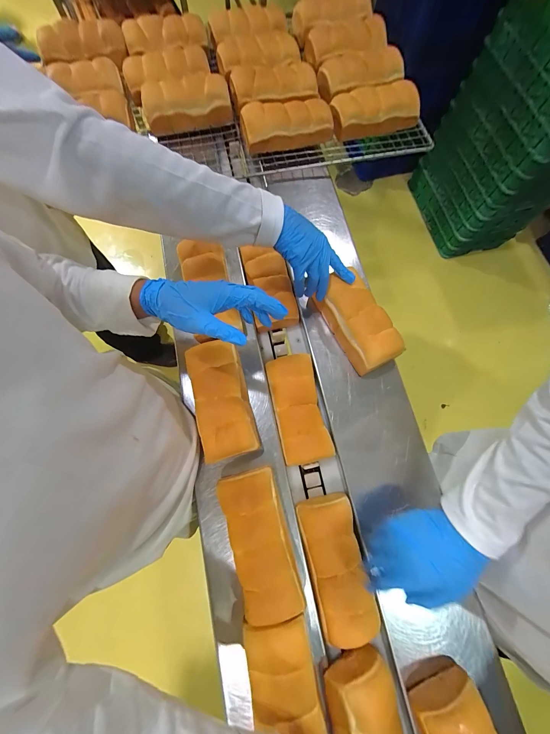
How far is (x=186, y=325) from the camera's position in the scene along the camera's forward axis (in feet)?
1.106

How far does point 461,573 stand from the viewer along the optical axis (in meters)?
0.325

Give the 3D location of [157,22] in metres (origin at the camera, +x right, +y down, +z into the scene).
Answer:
(-0.277, -0.811, 0.655)

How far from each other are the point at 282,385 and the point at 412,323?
5.246 feet

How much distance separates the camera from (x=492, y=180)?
1201mm

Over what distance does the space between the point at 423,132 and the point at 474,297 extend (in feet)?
4.427

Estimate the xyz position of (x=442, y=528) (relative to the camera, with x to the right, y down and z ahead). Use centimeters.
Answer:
(20.7, 20.0, 34.3)

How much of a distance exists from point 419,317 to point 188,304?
181.6 cm

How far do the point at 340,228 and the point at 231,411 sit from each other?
19.10 inches

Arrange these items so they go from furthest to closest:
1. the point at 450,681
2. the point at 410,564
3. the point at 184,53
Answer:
1. the point at 184,53
2. the point at 450,681
3. the point at 410,564

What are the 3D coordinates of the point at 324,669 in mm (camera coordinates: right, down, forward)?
(72, 435, 400)

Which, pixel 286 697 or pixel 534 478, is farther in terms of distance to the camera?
pixel 286 697

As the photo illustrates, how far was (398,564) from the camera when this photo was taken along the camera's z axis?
0.345 metres

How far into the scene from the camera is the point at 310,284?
0.494 m

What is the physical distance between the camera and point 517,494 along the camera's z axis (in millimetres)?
310

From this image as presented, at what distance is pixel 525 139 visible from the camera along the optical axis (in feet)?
3.421

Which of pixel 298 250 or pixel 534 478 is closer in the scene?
pixel 534 478

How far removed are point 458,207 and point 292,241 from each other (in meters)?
1.452

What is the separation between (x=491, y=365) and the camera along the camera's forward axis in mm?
1596

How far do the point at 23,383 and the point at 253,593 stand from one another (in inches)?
14.84

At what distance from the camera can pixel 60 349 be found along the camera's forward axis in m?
0.228

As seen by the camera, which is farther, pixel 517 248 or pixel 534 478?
pixel 517 248

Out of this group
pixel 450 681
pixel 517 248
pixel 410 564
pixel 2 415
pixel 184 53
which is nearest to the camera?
pixel 2 415
